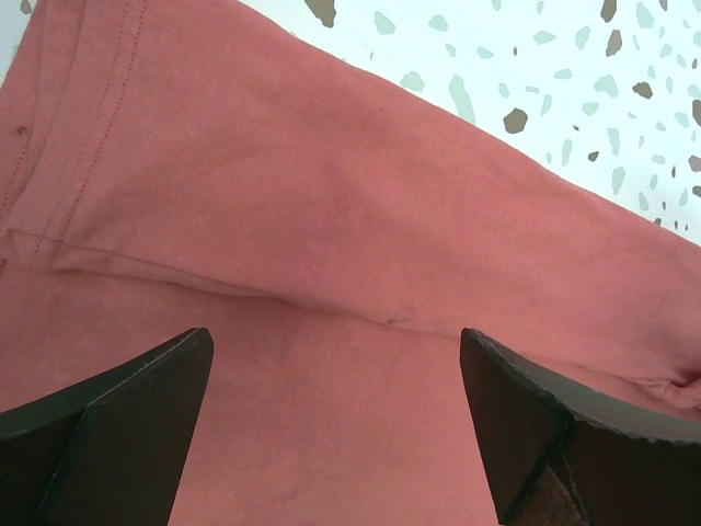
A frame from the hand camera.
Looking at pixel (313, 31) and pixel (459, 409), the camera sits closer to pixel (313, 31).
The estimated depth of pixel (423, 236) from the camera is 24.0 centimeters.
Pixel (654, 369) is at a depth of 31.2 centimeters.
